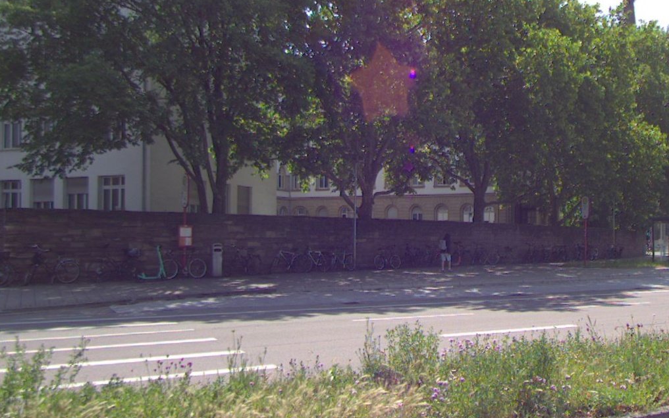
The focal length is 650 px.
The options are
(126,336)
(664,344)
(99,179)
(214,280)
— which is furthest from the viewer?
(99,179)

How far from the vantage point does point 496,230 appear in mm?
35689

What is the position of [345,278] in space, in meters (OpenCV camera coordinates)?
(0.41, 2.23, 21.59)

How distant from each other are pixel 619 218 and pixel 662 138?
53.9 feet

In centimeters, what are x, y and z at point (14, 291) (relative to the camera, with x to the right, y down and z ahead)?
(-792, 199, 1721)

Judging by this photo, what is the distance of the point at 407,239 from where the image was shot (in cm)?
3074

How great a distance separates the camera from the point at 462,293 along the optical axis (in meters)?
18.0

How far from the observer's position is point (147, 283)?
1948cm

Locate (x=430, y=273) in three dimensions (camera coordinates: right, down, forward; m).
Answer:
(3.54, 2.27, 23.36)

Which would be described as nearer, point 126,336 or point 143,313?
point 126,336

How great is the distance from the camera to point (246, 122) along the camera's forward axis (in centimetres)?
2828

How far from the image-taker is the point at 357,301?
16.1 metres

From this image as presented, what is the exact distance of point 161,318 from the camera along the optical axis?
12.4m

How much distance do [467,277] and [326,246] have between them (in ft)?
21.9

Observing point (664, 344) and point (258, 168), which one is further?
point (258, 168)

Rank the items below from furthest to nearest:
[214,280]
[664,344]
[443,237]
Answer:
1. [443,237]
2. [214,280]
3. [664,344]

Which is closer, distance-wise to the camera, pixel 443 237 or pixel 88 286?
pixel 88 286

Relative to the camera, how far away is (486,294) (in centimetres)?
1759

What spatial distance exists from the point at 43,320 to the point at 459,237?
78.8ft

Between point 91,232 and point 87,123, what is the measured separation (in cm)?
445

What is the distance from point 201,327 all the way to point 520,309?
260 inches

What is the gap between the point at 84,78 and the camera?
1846 centimetres

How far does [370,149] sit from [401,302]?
2020 cm
